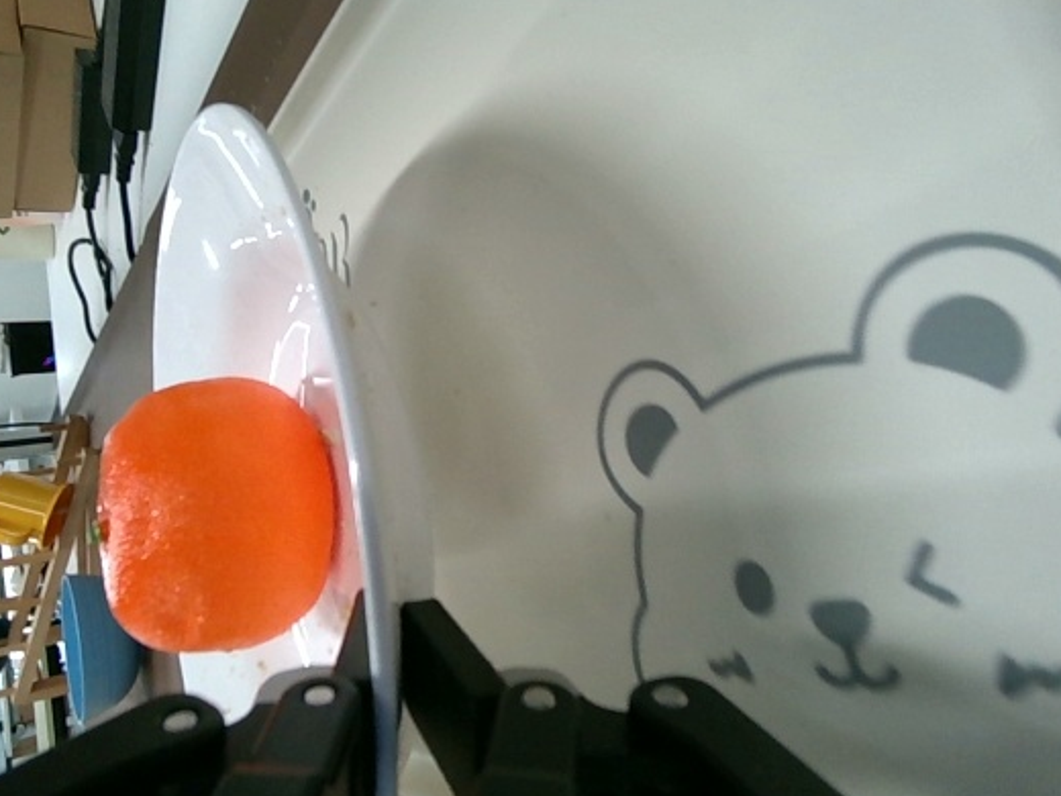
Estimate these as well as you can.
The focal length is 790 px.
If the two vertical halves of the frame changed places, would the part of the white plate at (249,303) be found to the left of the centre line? no
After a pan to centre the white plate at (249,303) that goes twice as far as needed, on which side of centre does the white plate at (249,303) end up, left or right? right
